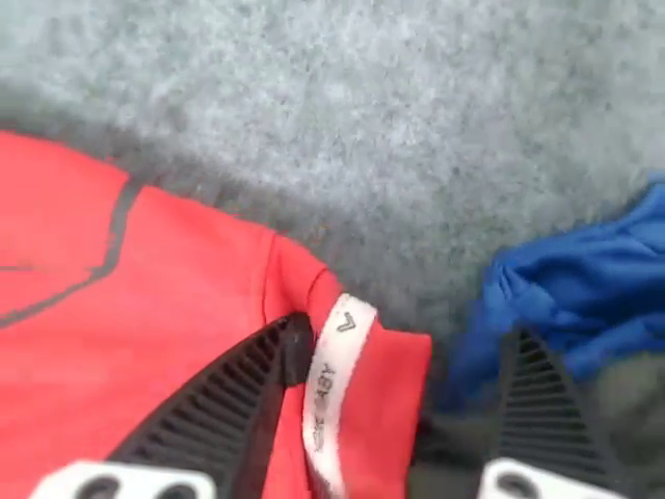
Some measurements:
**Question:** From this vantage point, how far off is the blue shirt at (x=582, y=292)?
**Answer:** It's 0.141 metres away.

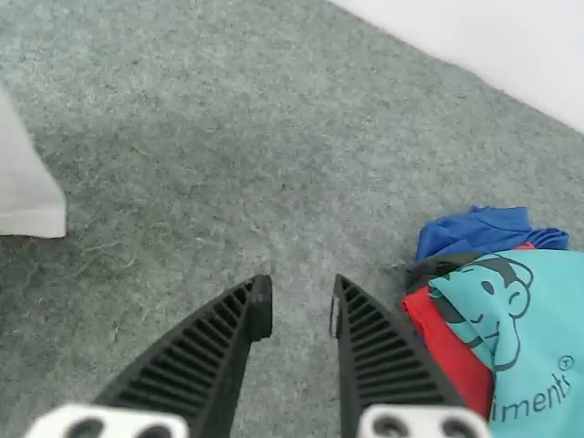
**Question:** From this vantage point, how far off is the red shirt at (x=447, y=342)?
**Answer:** It's 0.282 metres away.

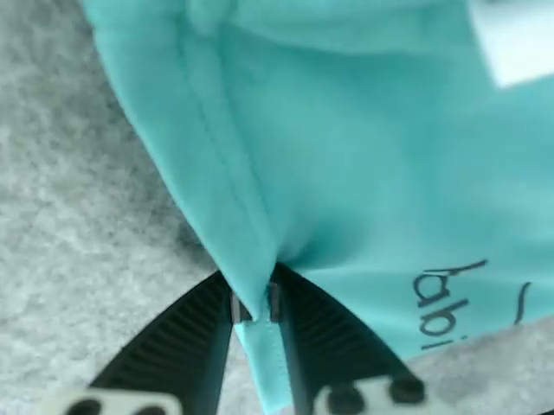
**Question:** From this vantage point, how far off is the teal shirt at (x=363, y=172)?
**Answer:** It's 0.101 metres away.

